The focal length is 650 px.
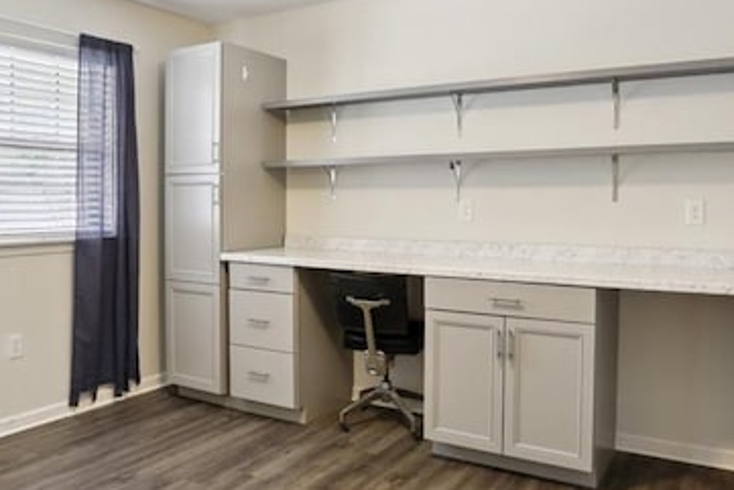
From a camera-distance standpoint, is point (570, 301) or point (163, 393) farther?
point (163, 393)

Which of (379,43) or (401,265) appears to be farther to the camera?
(379,43)

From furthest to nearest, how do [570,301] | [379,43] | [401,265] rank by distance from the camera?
[379,43] → [401,265] → [570,301]

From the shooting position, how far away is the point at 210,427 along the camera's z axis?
11.2ft

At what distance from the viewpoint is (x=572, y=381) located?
2705mm

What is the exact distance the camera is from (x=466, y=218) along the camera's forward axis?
352 centimetres

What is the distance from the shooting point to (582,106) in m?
3.21

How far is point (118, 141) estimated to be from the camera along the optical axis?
365 cm

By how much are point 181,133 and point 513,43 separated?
192cm

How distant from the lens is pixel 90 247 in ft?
11.5

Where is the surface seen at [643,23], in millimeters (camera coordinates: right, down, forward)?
(1285, -1039, 3073)

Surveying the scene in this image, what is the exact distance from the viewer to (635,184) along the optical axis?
122 inches

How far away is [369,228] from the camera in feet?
12.6

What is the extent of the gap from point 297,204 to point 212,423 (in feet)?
4.63

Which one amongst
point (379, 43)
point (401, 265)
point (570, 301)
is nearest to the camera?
point (570, 301)

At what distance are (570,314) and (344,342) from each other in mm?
1282

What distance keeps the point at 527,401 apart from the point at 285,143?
2.21m

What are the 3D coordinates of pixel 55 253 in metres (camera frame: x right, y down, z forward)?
(-1.68, 0.04, 3.44)

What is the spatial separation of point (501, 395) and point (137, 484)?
1574 millimetres

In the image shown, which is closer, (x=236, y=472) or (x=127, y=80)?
(x=236, y=472)

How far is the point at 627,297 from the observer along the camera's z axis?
10.4ft

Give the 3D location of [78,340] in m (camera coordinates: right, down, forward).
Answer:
(-1.58, 0.52, 3.52)

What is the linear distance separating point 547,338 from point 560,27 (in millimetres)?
1569
